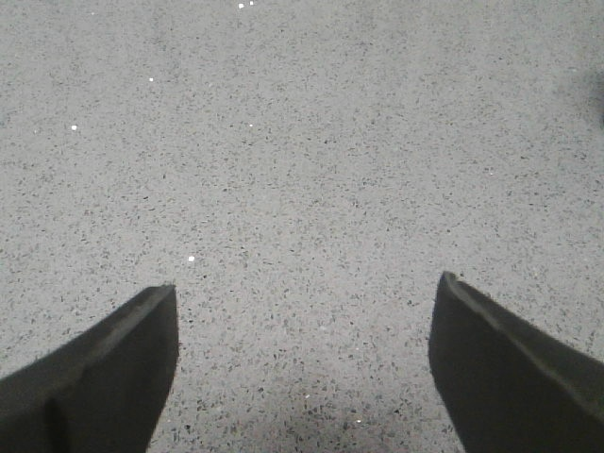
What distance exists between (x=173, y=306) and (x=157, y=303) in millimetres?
12

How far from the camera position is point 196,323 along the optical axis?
0.925ft

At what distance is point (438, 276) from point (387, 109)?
15.5cm

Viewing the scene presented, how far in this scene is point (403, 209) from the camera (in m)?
0.329

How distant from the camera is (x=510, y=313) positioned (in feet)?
0.306

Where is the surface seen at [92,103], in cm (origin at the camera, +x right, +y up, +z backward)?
(-17.8, 8.6, -39.3)

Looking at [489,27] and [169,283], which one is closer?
[169,283]

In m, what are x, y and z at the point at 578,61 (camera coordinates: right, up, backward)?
(0.249, 0.130, -0.421)

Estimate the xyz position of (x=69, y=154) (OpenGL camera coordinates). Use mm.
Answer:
(-180, 40, -360)

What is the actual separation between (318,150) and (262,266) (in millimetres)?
108

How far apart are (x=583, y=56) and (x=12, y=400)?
494 millimetres

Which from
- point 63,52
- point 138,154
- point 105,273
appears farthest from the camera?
point 63,52

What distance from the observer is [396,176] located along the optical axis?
34.5 cm

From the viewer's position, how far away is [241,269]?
11.91 inches

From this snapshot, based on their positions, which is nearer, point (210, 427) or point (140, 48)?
point (210, 427)

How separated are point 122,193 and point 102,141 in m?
0.059

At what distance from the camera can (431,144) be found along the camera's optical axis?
1.193 ft

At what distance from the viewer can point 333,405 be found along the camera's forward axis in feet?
0.837

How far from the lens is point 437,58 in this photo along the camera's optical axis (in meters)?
0.424

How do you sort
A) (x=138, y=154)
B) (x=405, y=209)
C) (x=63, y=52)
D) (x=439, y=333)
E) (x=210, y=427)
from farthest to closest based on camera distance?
(x=63, y=52) → (x=138, y=154) → (x=405, y=209) → (x=210, y=427) → (x=439, y=333)

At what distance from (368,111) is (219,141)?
12.5 centimetres

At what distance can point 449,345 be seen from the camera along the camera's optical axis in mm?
105
